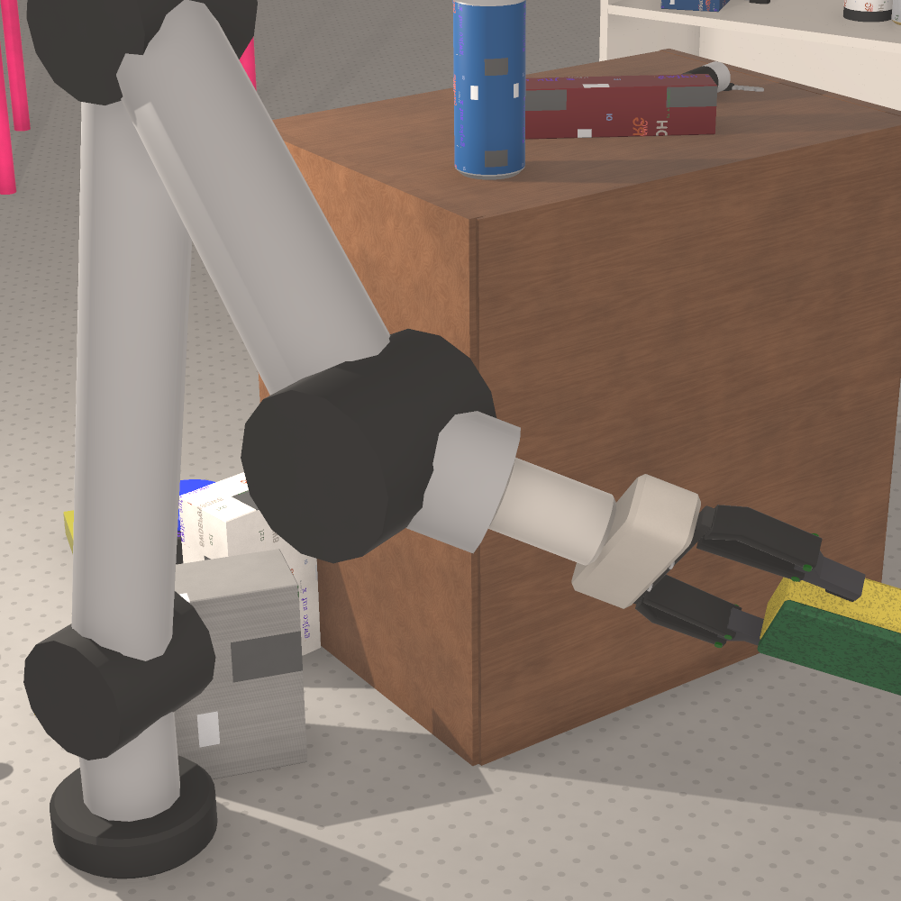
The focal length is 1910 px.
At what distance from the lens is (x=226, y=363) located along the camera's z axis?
2309mm

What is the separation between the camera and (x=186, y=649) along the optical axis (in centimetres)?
137.6

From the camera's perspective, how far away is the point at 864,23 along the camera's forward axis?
270.2 centimetres

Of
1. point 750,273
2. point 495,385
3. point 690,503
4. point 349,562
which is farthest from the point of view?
point 349,562

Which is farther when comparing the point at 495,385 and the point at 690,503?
the point at 495,385

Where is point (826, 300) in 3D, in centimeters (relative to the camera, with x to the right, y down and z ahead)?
(30.9, -12.3, 156.9)

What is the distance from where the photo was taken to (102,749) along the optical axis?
134.7cm

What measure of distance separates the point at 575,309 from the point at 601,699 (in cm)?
35.1

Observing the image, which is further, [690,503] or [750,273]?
[750,273]

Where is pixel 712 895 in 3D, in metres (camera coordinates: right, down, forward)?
(0.187, 0.318, 1.368)

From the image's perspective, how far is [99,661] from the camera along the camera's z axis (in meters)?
1.322

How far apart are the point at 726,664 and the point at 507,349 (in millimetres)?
420

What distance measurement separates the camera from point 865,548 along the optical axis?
5.612ft

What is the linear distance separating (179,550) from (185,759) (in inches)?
10.83

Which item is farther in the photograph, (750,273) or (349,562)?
(349,562)

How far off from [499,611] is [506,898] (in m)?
0.224

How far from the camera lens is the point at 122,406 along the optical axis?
124.0 cm

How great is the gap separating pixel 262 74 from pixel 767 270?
2306 millimetres

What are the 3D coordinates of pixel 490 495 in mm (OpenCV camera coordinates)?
(20, 23, 975)

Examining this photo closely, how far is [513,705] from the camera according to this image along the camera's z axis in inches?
59.75

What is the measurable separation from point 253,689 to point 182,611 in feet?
0.417

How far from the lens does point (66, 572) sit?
182.5 centimetres

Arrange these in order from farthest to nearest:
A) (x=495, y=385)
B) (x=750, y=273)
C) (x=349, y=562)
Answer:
(x=349, y=562) → (x=750, y=273) → (x=495, y=385)
